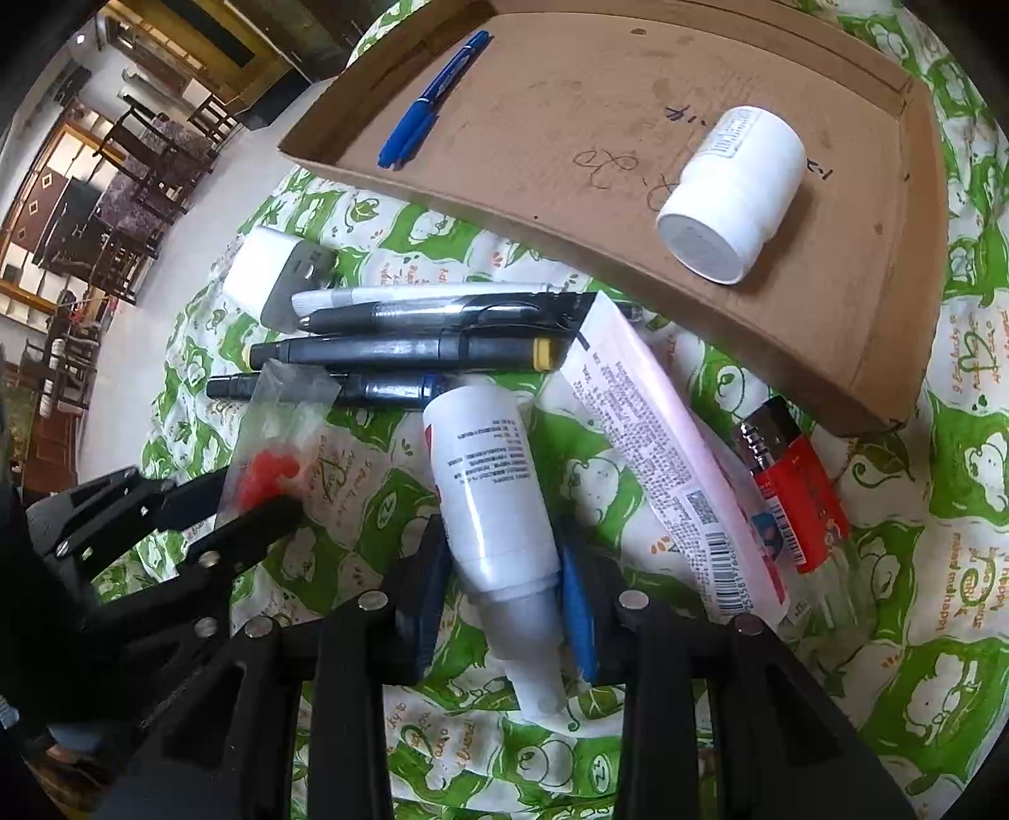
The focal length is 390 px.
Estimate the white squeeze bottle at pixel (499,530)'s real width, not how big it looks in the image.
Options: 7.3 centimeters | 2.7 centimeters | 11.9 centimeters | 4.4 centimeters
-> 2.7 centimeters
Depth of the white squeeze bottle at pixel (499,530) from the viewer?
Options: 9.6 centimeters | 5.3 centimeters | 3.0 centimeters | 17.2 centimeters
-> 9.6 centimeters
